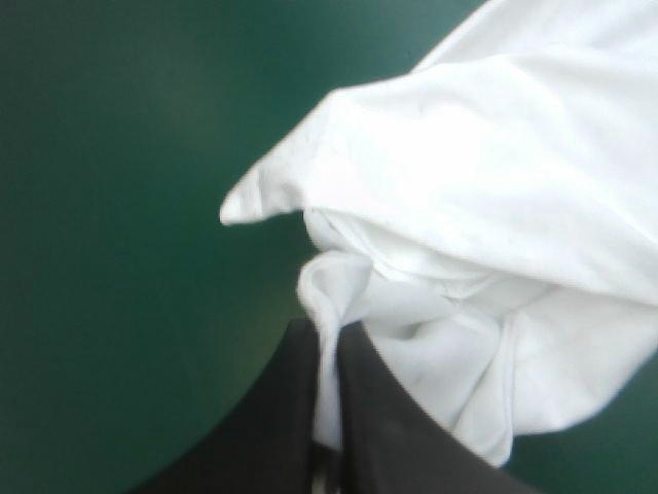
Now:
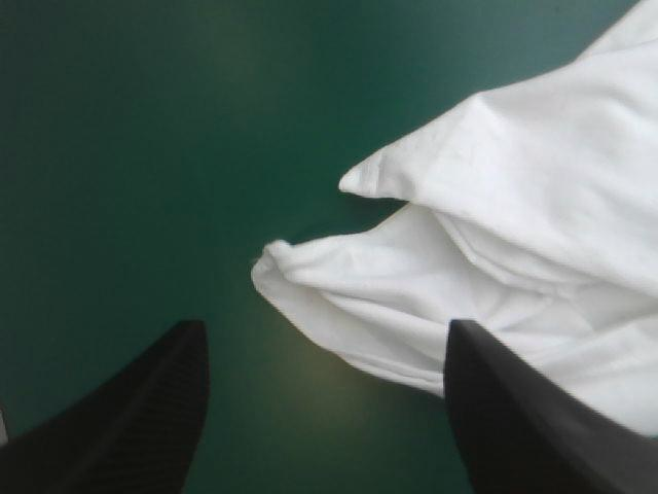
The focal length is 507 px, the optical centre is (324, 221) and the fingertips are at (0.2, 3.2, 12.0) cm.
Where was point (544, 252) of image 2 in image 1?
[434, 243]
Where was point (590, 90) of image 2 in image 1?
[439, 96]
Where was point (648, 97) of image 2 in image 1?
[483, 101]
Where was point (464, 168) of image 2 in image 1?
[343, 163]
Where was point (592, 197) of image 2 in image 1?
[459, 188]
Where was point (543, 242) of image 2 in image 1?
[430, 233]
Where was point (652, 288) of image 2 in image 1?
[527, 267]
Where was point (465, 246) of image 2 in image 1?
[367, 250]
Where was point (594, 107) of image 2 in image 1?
[444, 107]
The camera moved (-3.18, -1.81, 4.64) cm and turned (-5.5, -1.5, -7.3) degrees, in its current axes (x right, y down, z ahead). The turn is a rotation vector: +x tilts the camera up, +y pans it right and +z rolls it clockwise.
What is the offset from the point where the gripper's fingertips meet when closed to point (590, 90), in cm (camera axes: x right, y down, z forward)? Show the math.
Same point in image 1: (439, 96)
Lens distortion: small
Corrected for the turn = (439, 96) rotated by (5.5, 1.5, 7.3) degrees = (475, 59)
Disparity in x = 475 − 590 = -115 px
Pixels from centre = 475 − 324 = 151 px
Depth = (focal length × move right − pixels from centre × move ahead) / disparity = (507 × (-3.18) − 151 × 4.64) / (-115) = (-1612.26 − 700.64) / (-115) = -2312.9 / (-115) = 20.1 cm
Right of the camera = (x − centre x) × depth / focal length = (590 − 324) × 20.1 / 507 = 10.5 cm
Down from the camera = (y − centre y) × depth / focal length = (90 − 221) × 20.1 / 507 = -5.2 cm
From the fingertips = (right, down, depth) − fingertips = (10.5, -5.2, 20.1) − (0.2, 3.2, 12.0) = (10.3, -8.4, 8.1) cm
Between the fingers? no
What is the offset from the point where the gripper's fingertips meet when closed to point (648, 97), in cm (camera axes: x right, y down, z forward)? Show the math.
Same point in image 1: (483, 101)
Lens distortion: small
Corrected for the turn = (483, 101) rotated by (5.5, 1.5, 7.3) degrees = (520, 70)
Disparity in x = 520 − 648 = -128 px
Pixels from centre = 520 − 324 = 196 px
Depth = (focal length × move right − pixels from centre × move ahead) / disparity = (507 × (-3.18) − 196 × 4.64) / (-128) = (-1612.26 − 909.44) / (-128) = -2521.7 / (-128) = 19.7 cm
Right of the camera ≈ 12.4 cm
Down from the camera ≈ -4.8 cm
From the fingertips = (right, down, depth) − fingertips = (12.4, -4.8, 19.7) − (0.2, 3.2, 12.0) = (12.2, -8.0, 7.7) cm
Between the fingers? no
